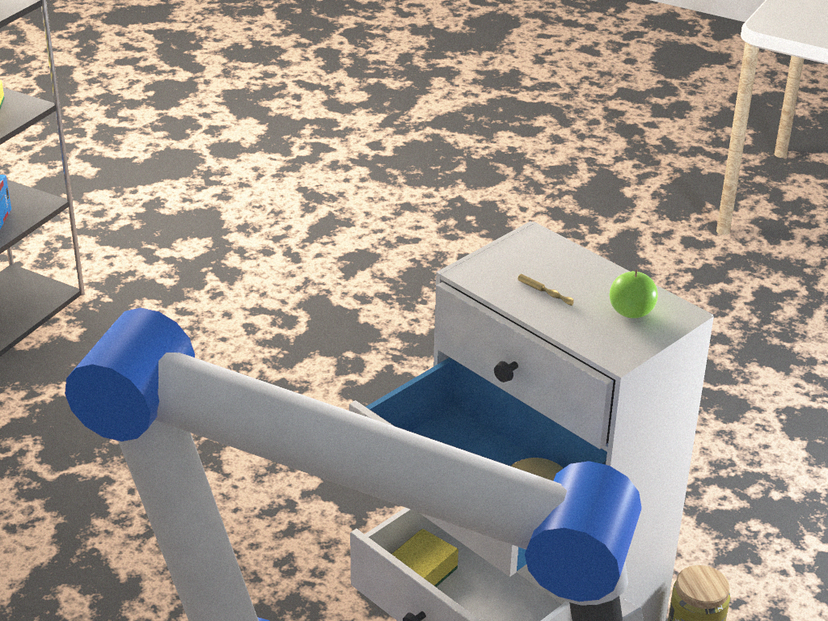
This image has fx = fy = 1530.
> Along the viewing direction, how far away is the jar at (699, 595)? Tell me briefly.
Somewhere near 2.15 m.
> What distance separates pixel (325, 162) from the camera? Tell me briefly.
The depth is 3.41 m.
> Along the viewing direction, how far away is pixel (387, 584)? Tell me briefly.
2.10 m, roughly.
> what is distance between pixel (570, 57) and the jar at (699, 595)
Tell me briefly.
Straight line: 2.01 m.
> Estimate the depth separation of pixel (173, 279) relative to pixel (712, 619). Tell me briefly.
About 0.86 m further away.
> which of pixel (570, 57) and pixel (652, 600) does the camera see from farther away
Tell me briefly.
pixel (570, 57)
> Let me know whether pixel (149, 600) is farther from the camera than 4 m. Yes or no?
No
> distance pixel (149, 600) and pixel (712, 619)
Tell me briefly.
It comes to 0.84 m.
